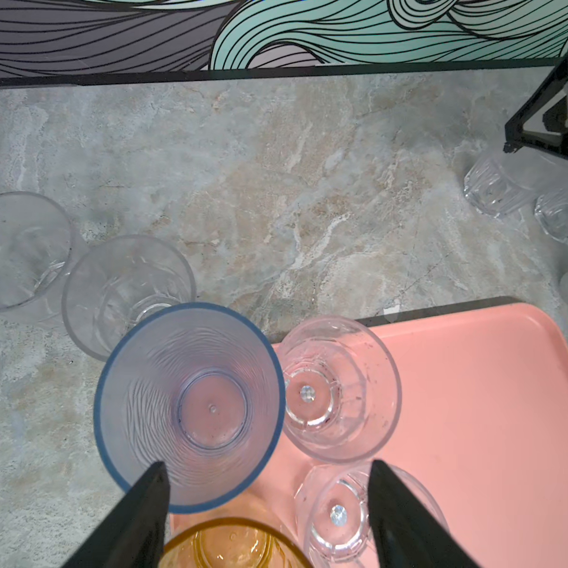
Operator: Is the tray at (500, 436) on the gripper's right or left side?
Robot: Right.
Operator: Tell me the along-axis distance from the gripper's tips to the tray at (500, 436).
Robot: About 13.7 centimetres, forward only.
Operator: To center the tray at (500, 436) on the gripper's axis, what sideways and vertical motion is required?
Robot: Go 20.8 centimetres to the right and 15.1 centimetres down.
